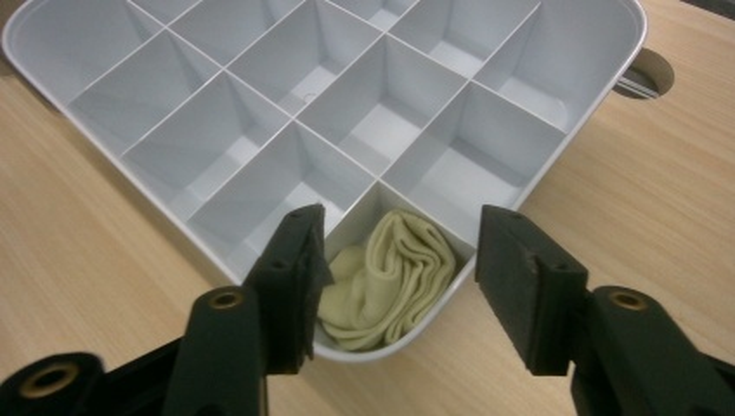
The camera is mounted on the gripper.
Query: What is the depth value of the pale yellow-green folded cloth at 394,279?
A. 352 mm B. 169 mm
Result: B
Query: Let me know whether the surface at 425,25 is farther from the camera than 200 mm.
A. No B. Yes
Result: B
Query: If I'm looking through this camera, how far away is the surface at 531,162?
A. 120 mm B. 224 mm
Result: B
Query: Does the camera see the surface at 572,307 at a greater distance than the surface at 104,222?
A. Yes B. No
Result: B
Query: Depth of the surface at 359,240 from the viewer?
A. 214 mm B. 395 mm
Result: A
Query: Is it the surface at 612,292 or the surface at 146,281 that's farther from the camera?
A. the surface at 612,292 B. the surface at 146,281
Result: B
